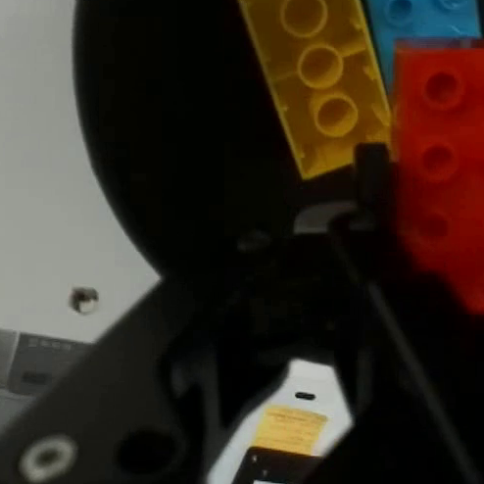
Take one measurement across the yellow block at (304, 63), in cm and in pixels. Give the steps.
Physical size: about 3.2 cm
Endpoints: (264, 77), (371, 41)
Size in pixels = sqrt((371 - 264)^2 + (77 - 41)^2) = 113 px
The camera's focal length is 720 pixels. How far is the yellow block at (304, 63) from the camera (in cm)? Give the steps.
Distance from the camera = focal length * physical size / size in pixels = 720 * 3.2 / 113 = 20.4 cm
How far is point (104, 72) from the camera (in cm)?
16.8
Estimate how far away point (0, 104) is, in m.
0.220
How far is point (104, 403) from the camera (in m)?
0.084
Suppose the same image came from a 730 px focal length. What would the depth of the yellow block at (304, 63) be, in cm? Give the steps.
Distance from the camera = focal length * physical size / size in pixels = 730 * 3.2 / 113 = 20.7 cm
